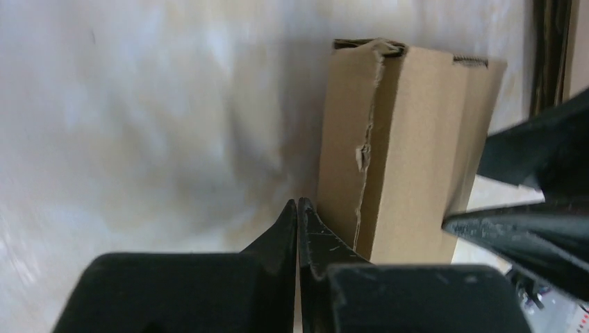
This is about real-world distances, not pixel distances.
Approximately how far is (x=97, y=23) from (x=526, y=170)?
25.7 cm

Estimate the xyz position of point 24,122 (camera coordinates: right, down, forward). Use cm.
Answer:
(-8.8, -1.4, 9.5)

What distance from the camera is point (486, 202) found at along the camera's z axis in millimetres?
299

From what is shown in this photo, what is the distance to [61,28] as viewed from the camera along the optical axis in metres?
0.093

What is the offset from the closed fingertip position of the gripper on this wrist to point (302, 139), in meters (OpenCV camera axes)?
(0.002, -0.033, 0.006)

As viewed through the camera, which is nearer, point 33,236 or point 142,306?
point 142,306

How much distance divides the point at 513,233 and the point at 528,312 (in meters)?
0.477

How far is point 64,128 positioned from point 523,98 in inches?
13.12

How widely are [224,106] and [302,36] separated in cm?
4.8

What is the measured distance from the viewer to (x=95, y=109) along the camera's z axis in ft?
0.342

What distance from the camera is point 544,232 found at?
0.156 m

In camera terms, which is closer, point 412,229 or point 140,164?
point 140,164

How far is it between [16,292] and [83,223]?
0.108 ft

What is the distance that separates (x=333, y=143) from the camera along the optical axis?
131 mm

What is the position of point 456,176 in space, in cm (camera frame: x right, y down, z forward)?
(9.7, 0.6, 18.4)

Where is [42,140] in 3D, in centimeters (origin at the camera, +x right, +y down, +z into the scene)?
(-8.6, -0.9, 9.9)

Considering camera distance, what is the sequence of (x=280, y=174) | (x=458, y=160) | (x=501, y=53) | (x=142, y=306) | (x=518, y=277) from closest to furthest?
(x=142, y=306) → (x=280, y=174) → (x=458, y=160) → (x=501, y=53) → (x=518, y=277)

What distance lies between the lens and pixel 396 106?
0.113m

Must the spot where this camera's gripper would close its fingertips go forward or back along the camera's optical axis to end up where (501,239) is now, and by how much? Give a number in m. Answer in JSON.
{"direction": "forward", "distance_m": 0.019}

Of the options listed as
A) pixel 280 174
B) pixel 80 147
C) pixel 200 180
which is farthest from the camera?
pixel 280 174

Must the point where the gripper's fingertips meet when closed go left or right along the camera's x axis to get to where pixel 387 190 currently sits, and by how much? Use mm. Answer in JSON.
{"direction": "right", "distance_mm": 38}

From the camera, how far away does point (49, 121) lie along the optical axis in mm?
98

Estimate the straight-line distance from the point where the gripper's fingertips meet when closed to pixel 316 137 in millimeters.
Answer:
37

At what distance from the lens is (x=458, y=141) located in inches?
6.74

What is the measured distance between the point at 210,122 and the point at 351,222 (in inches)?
2.91

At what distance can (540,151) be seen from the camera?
19.7 cm

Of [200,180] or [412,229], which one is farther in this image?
[412,229]
